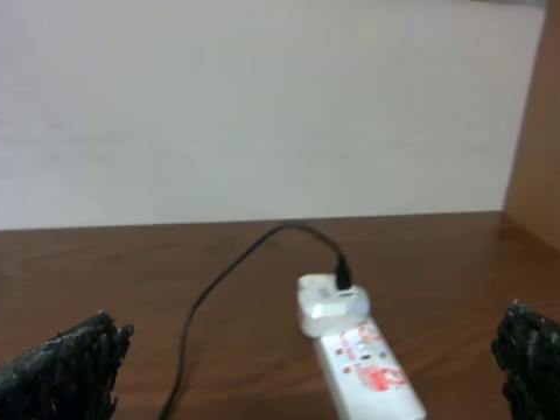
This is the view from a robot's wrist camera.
the pale wall at (221, 105) camera range	567 millimetres.
depth of the spot at pixel (237, 350)	383 millimetres.
measured distance the pale wall at (221, 105) to the spot at pixel (74, 340)	520 millimetres.
closer to camera (the spot at pixel (452, 337) vs the spot at pixel (40, 85))	The spot at pixel (452, 337).
closer to viewer the spot at pixel (247, 291) vs the spot at pixel (74, 340)	The spot at pixel (74, 340).
